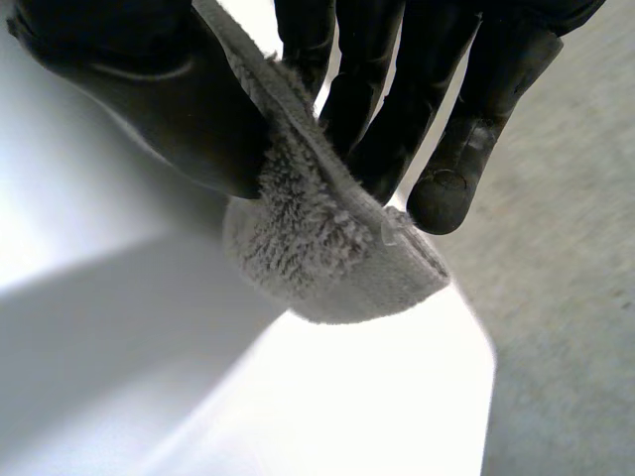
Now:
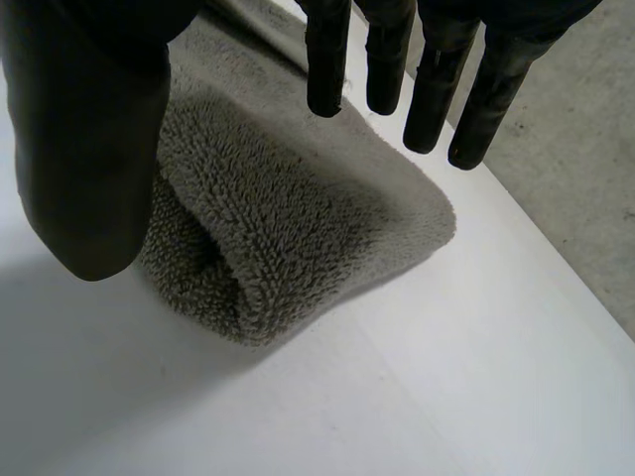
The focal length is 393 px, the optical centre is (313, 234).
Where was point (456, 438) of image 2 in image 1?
[197, 399]
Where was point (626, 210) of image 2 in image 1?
[480, 204]
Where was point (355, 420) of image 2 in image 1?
[81, 384]
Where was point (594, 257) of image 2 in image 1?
[453, 243]
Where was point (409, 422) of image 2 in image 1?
[145, 386]
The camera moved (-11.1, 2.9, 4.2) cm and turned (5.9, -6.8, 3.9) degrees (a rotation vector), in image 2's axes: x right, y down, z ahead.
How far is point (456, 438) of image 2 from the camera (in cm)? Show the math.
In image 1: (197, 399)
Lens distortion: small
Without the rotation = (197, 399) rotated by (-5.9, 6.8, -3.9) degrees = (255, 450)
Shift in x = 255 - 456 = -201 px
Pixels from centre = 255 - 313 = -58 px
Depth = (focal length * move right - pixels from centre * move ahead) / shift = (393 * (-11.1) - (-58) * 4.2) / (-201) = (-4362.3 - (-243.6)) / (-201) = -4118.7 / (-201) = 20.5 cm
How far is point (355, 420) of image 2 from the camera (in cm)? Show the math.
In image 1: (81, 384)
Lens distortion: small
Without the rotation = (81, 384) rotated by (-5.9, 6.8, -3.9) degrees = (143, 436)
Shift in x = 143 - 355 = -212 px
Pixels from centre = 143 - 313 = -170 px
Depth = (focal length * move right - pixels from centre * move ahead) / shift = (393 * (-11.1) - (-170) * 4.2) / (-212) = (-4362.3 - (-714)) / (-212) = -3648.3 / (-212) = 17.2 cm
